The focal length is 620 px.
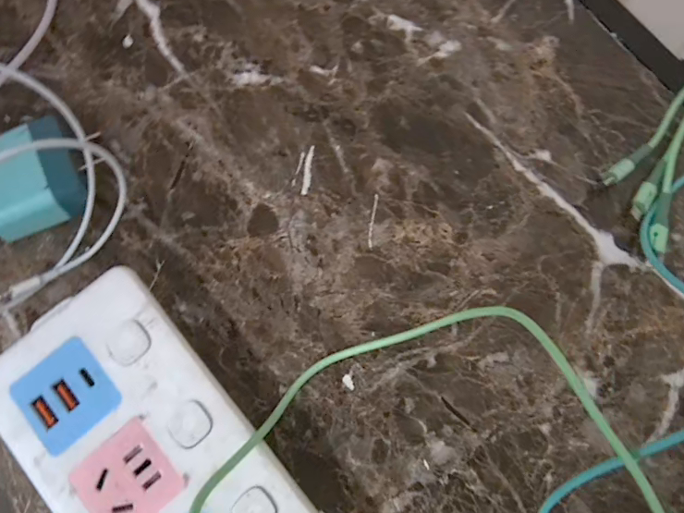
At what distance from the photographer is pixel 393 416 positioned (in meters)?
0.29

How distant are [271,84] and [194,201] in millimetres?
74

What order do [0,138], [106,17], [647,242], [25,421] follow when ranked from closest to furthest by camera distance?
1. [25,421]
2. [0,138]
3. [647,242]
4. [106,17]

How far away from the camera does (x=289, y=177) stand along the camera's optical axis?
32.0cm

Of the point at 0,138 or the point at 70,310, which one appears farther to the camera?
the point at 0,138

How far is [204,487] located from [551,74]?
0.894 ft

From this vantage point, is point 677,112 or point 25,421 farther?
point 677,112

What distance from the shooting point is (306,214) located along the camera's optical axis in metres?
0.31

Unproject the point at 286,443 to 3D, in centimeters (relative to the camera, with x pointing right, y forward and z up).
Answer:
(-2.6, 28.0, -8.0)

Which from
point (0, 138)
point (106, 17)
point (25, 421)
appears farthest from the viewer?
point (106, 17)

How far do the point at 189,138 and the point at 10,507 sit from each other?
0.597ft

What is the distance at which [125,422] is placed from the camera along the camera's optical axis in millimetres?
248

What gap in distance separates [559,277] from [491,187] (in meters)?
0.06

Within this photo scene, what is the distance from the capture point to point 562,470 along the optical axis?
0.939 feet

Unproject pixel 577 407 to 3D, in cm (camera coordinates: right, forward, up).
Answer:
(11.2, 29.6, -6.8)

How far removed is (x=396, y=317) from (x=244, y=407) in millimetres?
82

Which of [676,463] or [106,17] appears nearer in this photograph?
[676,463]

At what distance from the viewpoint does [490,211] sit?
323 mm

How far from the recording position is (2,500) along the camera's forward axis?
0.859ft

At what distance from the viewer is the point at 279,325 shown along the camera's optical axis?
296mm

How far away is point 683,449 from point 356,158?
206 millimetres

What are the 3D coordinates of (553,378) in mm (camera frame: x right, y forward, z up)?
(101, 299, -56)

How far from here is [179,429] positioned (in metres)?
0.25
